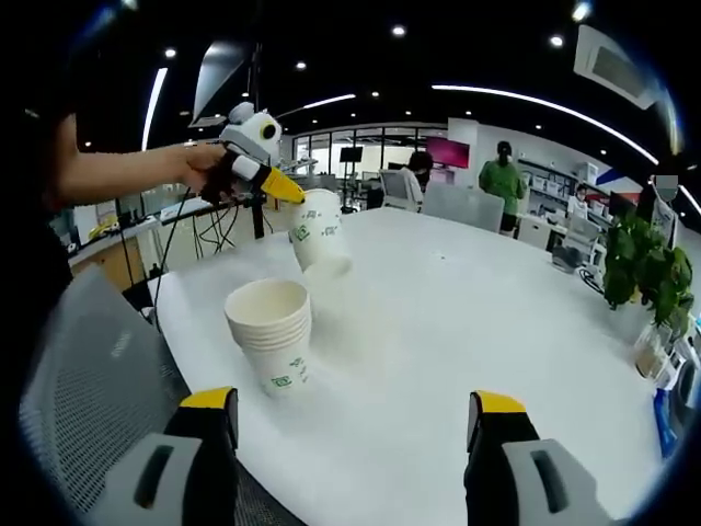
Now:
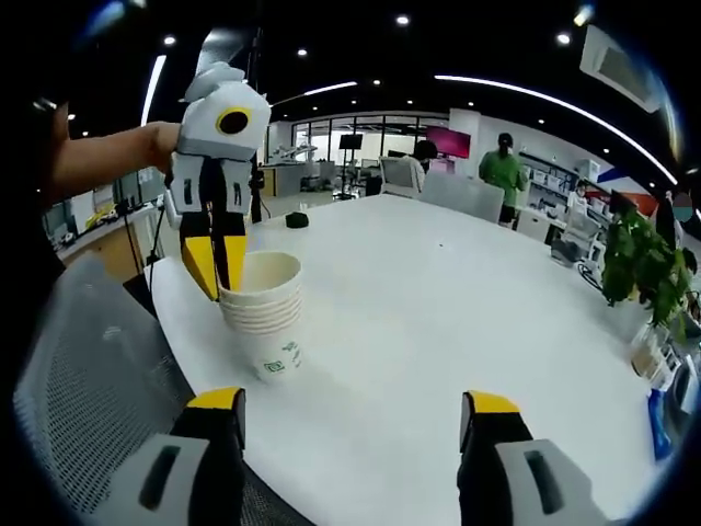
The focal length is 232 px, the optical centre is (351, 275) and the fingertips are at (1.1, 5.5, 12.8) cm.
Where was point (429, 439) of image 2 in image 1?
[433, 444]
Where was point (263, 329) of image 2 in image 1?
[270, 345]
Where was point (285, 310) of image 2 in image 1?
[291, 328]
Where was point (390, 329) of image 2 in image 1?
[394, 341]
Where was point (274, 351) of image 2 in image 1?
[281, 366]
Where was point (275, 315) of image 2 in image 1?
[282, 332]
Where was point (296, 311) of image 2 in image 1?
[302, 328]
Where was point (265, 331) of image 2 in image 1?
[272, 348]
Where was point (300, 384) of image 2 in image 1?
[307, 397]
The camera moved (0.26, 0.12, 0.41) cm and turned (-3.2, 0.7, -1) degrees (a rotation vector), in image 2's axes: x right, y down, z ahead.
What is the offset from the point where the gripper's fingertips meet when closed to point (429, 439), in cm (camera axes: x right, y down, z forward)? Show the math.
Same point in image 1: (433, 444)
Lens distortion: too large to triangulate
Depth ≈ 15.8 cm
Right of the camera ≈ 6.9 cm
Down from the camera ≈ 14.5 cm
Offset = (right, down, depth) - fingertips = (6.9, 14.5, 15.8) - (1.1, 5.5, 12.8) = (5.8, 9.0, 3.0) cm
Would the fingertips close on that exact spot? no
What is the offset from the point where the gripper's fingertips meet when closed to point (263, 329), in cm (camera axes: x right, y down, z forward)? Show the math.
Same point in image 1: (270, 345)
Lens distortion: small
Without the rotation = (270, 345) rotated by (3.2, -0.7, 1) degrees = (267, 330)
Shift in x = 267 - 263 = 4 px, too small to triangulate
Depth ≈ 16.9 cm
Right of the camera ≈ -6.9 cm
Down from the camera ≈ 4.2 cm
Offset = (right, down, depth) - fingertips = (-6.9, 4.2, 16.9) - (1.1, 5.5, 12.8) = (-8.0, -1.3, 4.1) cm
Would the fingertips close on that exact spot? no
